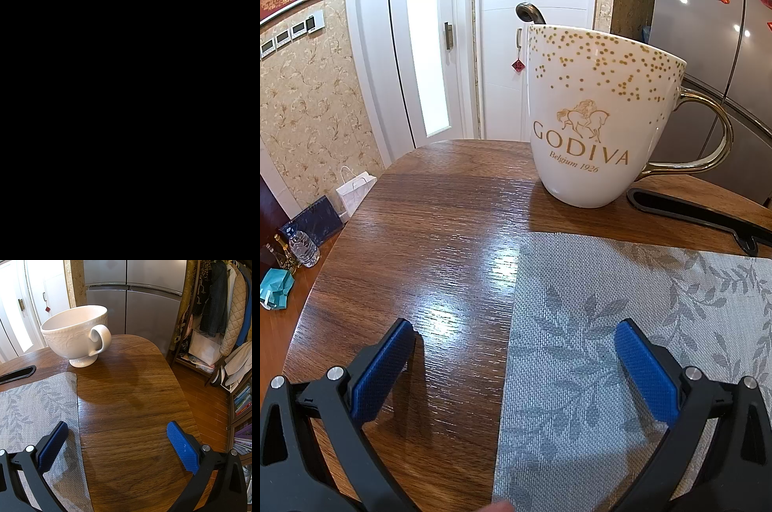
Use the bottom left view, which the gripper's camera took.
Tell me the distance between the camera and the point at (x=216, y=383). That's 105.9 cm.
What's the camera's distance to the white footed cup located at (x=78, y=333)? It's roughly 10.1 cm from the lens.
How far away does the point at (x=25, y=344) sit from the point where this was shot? I'd say 135.0 cm.
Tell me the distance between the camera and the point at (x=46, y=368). About 15.9 cm from the camera.
